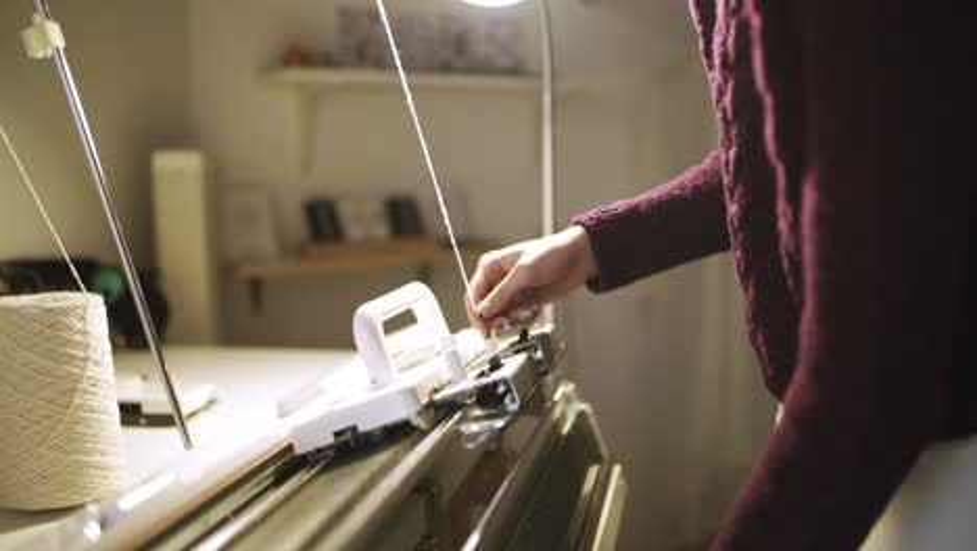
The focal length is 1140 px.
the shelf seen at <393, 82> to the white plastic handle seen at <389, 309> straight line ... 4.3 feet
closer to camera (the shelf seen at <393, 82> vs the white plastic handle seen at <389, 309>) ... The white plastic handle
